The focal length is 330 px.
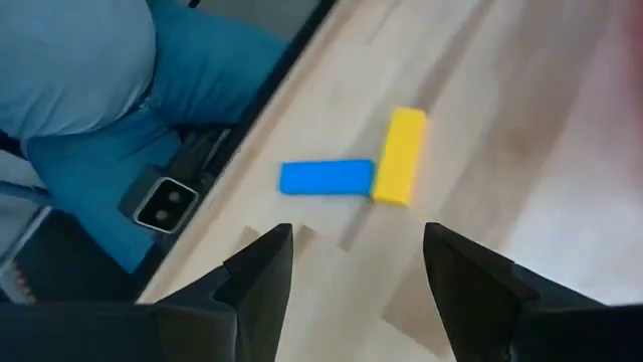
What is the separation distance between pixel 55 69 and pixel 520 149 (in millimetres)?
662

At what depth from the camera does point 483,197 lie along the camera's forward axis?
230 millimetres

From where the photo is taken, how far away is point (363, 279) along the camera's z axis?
235 mm

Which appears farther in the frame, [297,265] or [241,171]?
[241,171]

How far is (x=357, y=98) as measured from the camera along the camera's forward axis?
289 millimetres

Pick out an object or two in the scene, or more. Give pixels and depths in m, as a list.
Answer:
- yellow block (401,155): 0.242 m
- blue block (327,178): 0.254 m

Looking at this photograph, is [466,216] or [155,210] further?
[155,210]

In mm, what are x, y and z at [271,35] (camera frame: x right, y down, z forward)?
(-127, -347, 772)

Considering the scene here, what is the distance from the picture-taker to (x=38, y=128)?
0.57 m

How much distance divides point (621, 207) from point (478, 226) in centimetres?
8.4

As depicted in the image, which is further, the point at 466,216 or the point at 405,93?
the point at 405,93

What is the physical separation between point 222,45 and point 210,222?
535 mm

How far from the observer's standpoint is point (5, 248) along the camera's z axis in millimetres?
1453

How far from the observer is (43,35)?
491mm

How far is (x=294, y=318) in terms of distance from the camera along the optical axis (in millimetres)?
240

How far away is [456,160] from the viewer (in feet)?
0.80

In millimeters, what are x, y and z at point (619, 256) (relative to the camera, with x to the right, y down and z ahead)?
(177, 45, 195)

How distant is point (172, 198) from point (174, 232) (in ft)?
0.12
